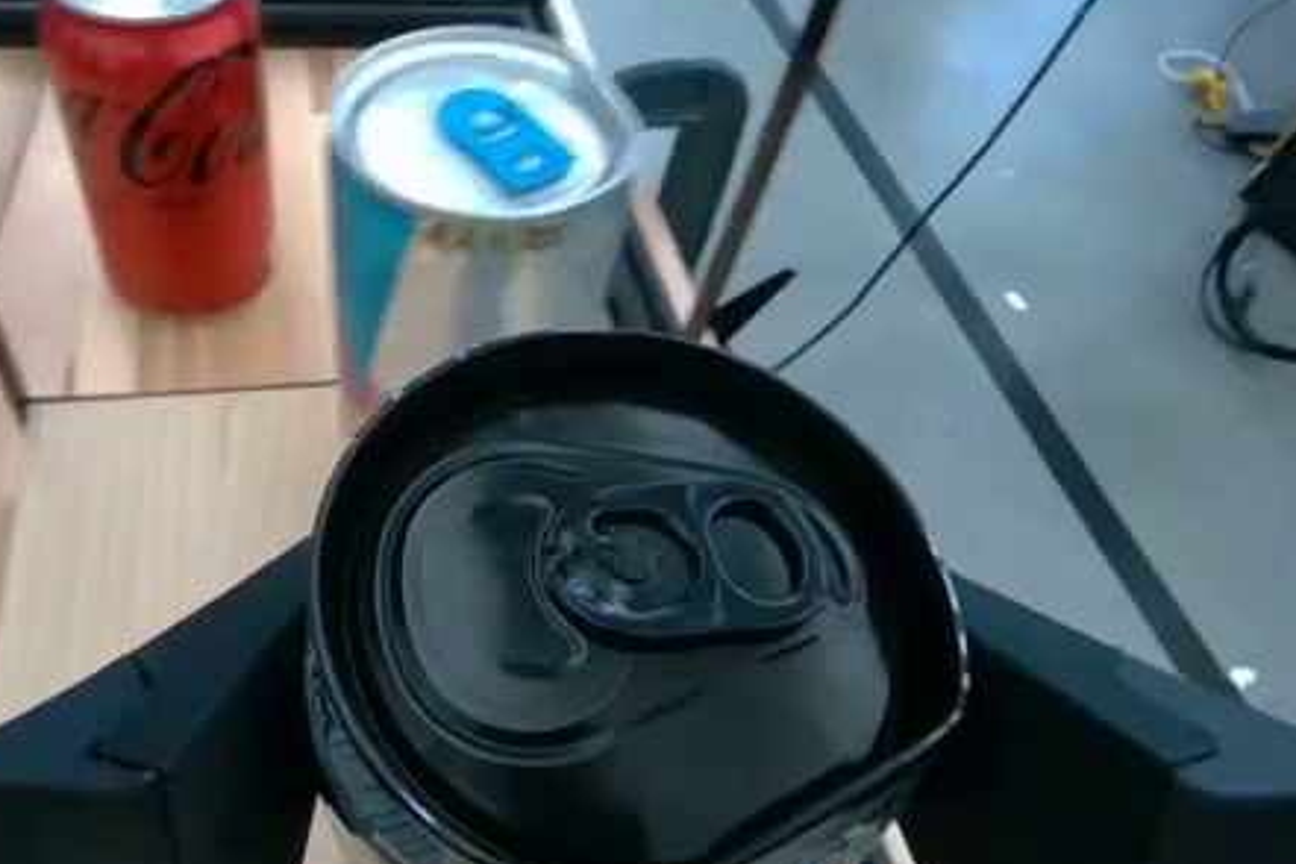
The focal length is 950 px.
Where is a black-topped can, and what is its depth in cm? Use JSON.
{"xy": [633, 680], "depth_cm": 7.7}
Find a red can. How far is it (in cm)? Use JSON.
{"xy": [151, 24], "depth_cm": 26.5}
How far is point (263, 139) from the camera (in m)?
0.320
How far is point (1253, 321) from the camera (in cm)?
171.8
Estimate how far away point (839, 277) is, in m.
1.680
